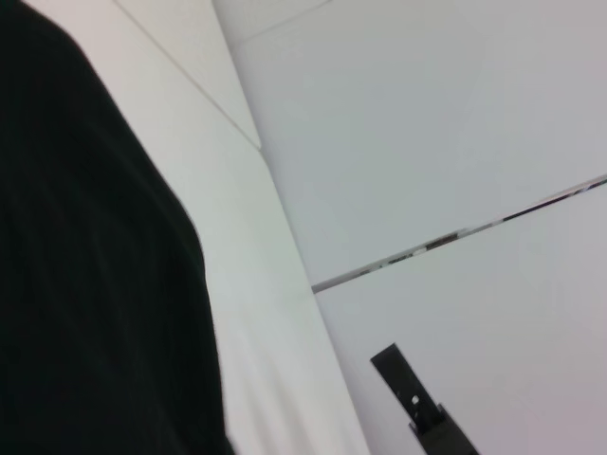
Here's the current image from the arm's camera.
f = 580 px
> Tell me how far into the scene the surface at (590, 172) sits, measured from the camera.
Approximately 0.674 meters.
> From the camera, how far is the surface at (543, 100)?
The surface at (543, 100) sits about 0.689 meters away.
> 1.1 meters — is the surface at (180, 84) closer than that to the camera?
Yes
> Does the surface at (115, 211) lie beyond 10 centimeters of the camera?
Yes
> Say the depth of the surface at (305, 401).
It's 0.493 meters away.
